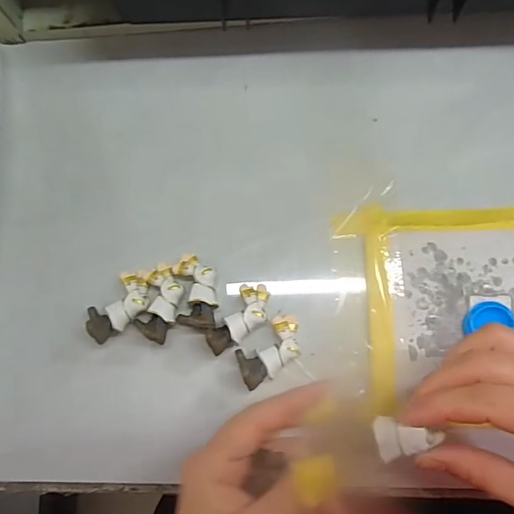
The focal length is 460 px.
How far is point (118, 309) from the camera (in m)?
0.282
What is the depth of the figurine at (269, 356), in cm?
28.4
